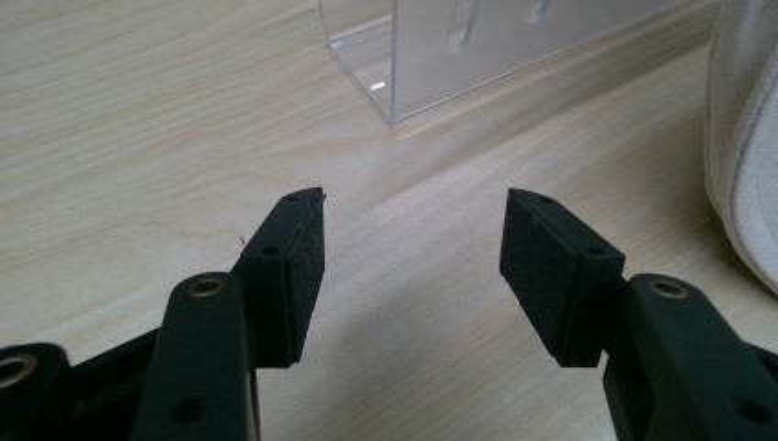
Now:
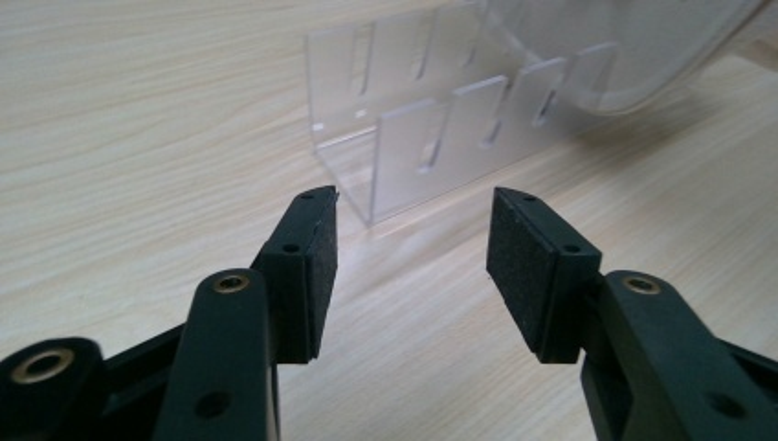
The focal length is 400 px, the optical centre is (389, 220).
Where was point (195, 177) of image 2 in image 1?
[193, 78]
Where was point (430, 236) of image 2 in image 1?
[464, 135]
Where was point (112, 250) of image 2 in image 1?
[105, 159]
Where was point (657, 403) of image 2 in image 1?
on the gripper
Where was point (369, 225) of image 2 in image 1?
[391, 124]
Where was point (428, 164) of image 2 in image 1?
[460, 46]
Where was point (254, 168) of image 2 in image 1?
[258, 66]
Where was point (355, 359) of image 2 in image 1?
[376, 272]
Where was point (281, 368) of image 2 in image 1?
hidden
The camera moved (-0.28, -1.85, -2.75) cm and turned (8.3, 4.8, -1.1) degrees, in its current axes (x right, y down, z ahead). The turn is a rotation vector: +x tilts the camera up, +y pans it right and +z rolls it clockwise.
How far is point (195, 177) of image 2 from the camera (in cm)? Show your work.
Match in image 1: (193, 78)
Lens distortion: small
Without the rotation = (193, 78) rotated by (-8.3, -4.8, 1.1) degrees = (161, 132)
Shift in y = 132 - 177 = -45 px
Pixels from centre = 132 - 220 = -88 px
Depth = (focal length * move down - pixels from centre * move ahead) / shift = (400 * (-1.85) - (-88) * (-2.75)) / (-45) = (-740 - 242) / (-45) = -982 / (-45) = 21.8 cm
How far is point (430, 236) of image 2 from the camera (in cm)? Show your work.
Match in image 1: (464, 135)
Lens distortion: small
Without the rotation = (464, 135) rotated by (-8.3, -4.8, 1.1) degrees = (430, 196)
Shift in y = 196 - 236 = -40 px
Pixels from centre = 196 - 220 = -24 px
Depth = (focal length * move down - pixels from centre * move ahead) / shift = (400 * (-1.85) - (-24) * (-2.75)) / (-40) = (-740 - 66) / (-40) = -806 / (-40) = 20.1 cm
